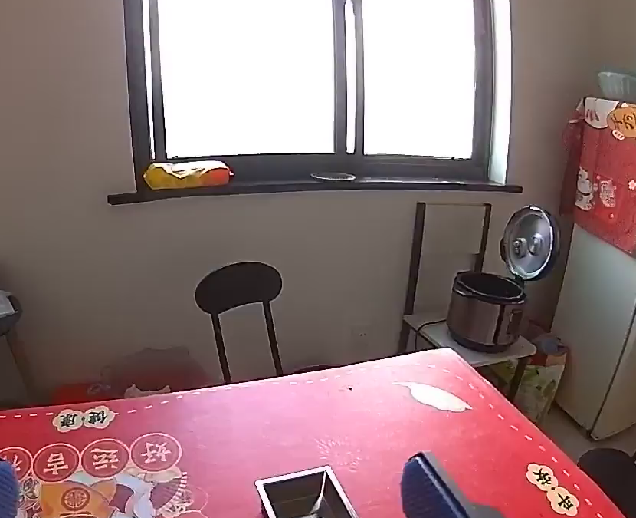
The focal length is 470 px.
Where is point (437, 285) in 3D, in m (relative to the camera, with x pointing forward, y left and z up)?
(1.856, -0.485, -0.096)

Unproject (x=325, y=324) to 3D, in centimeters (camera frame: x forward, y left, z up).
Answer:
(169.1, -2.8, -23.4)

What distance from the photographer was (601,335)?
1.746 m

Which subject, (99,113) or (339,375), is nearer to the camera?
(339,375)

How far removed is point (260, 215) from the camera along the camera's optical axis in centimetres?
146.2

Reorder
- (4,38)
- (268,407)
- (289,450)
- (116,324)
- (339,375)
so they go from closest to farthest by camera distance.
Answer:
1. (289,450)
2. (268,407)
3. (339,375)
4. (4,38)
5. (116,324)

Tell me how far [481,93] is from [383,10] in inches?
21.66

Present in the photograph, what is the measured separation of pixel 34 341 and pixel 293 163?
3.394 feet

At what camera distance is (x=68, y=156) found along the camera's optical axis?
46.76 inches

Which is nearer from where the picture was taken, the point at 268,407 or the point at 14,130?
the point at 268,407

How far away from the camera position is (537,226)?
5.350 feet

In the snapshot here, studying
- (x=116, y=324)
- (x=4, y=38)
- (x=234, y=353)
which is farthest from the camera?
(x=234, y=353)

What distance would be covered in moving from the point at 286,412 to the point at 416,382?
25.5cm

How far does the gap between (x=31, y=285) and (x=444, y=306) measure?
1541 mm

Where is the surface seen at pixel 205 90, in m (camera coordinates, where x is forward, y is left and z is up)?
(1.419, 0.333, 0.545)

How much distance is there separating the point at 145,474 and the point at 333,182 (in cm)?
114.2

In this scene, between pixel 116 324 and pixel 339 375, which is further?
pixel 116 324

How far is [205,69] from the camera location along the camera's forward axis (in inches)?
54.93

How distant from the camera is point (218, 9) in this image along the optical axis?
1.351 metres

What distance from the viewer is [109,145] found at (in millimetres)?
1231

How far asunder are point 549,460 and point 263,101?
131.5 centimetres

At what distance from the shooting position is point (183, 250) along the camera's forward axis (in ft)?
4.576

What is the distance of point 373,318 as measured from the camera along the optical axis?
1.776m
